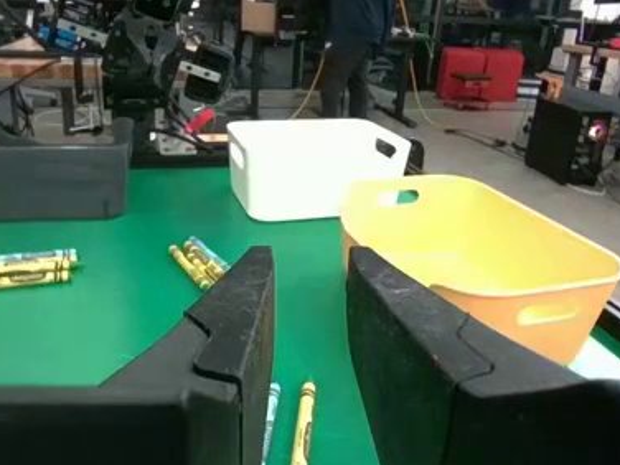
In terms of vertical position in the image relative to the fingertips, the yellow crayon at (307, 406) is further down.
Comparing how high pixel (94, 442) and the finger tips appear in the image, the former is lower.
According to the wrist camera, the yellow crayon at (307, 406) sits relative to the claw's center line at 17.7 cm down.
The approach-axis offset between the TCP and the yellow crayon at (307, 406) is 15.8 cm.
